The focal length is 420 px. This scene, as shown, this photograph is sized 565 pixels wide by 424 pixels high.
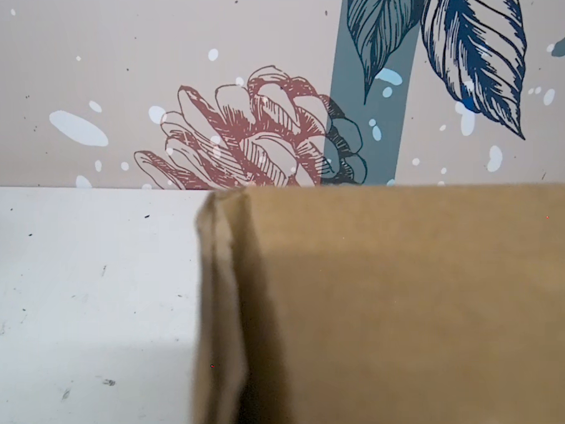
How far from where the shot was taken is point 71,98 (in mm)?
445

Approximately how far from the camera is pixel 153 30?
1.437 feet

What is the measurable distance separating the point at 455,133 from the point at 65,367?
470 millimetres

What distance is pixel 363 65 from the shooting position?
0.49 metres

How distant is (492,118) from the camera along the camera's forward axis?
531 mm

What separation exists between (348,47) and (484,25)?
137 millimetres

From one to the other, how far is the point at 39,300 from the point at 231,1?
1.065ft

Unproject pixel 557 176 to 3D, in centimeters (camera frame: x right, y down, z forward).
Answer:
(31.8, -3.4, 56.7)

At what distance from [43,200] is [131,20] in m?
0.19

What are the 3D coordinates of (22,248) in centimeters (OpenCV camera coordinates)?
(-22.1, 2.8, 32.7)

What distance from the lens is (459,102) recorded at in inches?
20.38

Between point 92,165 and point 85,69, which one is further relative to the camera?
point 92,165

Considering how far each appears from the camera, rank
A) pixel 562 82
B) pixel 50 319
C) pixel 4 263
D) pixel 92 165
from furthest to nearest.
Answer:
pixel 562 82
pixel 92 165
pixel 4 263
pixel 50 319

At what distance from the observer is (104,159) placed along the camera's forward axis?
0.47 metres

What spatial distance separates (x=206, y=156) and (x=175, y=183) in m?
0.05

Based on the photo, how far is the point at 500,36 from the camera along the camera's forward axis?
50.0 centimetres

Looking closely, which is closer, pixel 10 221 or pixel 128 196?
pixel 10 221

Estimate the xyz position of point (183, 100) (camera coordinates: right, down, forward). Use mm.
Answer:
(-111, -112, 467)

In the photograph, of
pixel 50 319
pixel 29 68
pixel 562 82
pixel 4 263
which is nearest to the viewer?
pixel 50 319

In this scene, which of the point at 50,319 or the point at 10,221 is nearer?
the point at 50,319

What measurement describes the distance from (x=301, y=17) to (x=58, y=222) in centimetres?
30.6

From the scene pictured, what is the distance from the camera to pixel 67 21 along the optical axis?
420 mm

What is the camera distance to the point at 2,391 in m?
0.20
